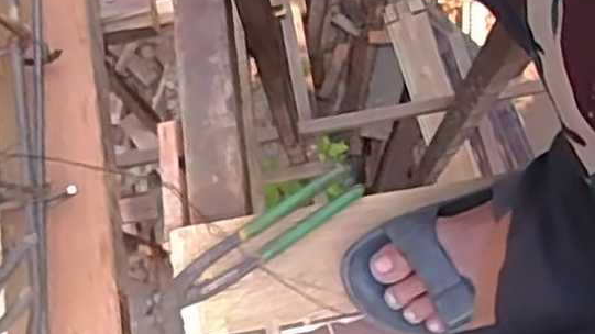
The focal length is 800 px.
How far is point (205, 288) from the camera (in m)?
0.71
